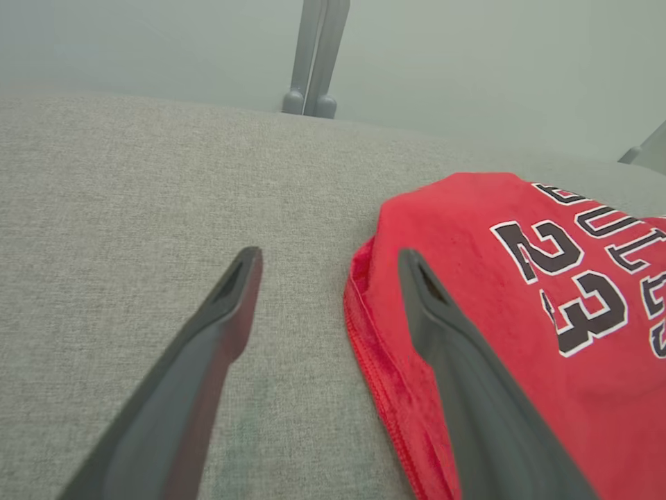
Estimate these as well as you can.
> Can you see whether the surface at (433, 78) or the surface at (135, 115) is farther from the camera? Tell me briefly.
The surface at (433, 78) sits farther back.
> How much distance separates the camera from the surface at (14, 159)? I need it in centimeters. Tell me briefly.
Maybe 22.2 cm.
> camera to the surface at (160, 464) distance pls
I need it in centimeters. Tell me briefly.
5.3 cm from the camera.
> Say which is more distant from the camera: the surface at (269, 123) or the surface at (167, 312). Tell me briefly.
That's the surface at (269, 123).
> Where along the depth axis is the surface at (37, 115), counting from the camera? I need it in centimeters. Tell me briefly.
Approximately 26.1 cm.
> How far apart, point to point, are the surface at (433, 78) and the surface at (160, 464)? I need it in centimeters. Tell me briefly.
Roughly 77.2 cm in a straight line.
